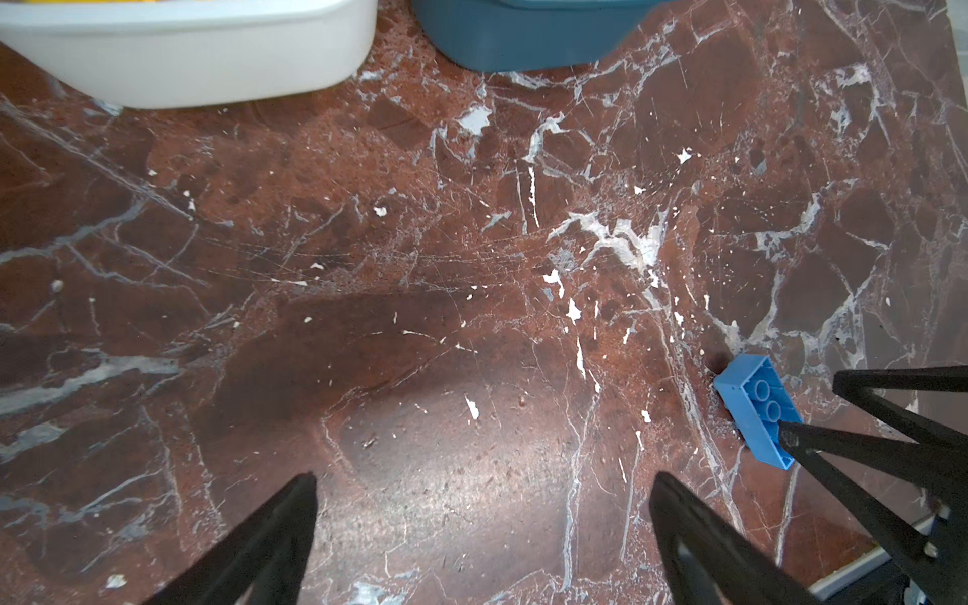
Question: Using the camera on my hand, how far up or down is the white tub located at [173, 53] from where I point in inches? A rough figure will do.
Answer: up: 4 in

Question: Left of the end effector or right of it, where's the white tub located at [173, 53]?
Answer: left

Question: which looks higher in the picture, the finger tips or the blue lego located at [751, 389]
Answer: the blue lego located at [751, 389]

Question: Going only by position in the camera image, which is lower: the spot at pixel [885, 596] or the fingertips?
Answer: the spot at pixel [885, 596]

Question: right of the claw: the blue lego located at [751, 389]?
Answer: yes

